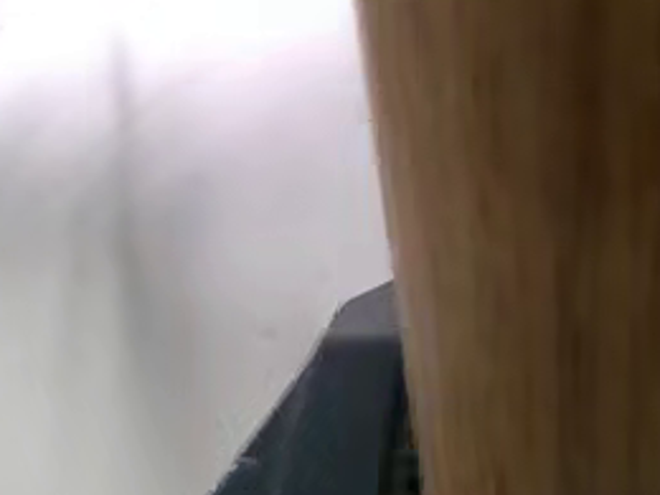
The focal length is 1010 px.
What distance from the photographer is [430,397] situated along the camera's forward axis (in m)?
0.057

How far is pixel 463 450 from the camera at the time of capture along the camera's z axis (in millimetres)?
56

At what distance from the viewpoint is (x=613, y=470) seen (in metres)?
0.051

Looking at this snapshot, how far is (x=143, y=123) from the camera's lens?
0.345 m
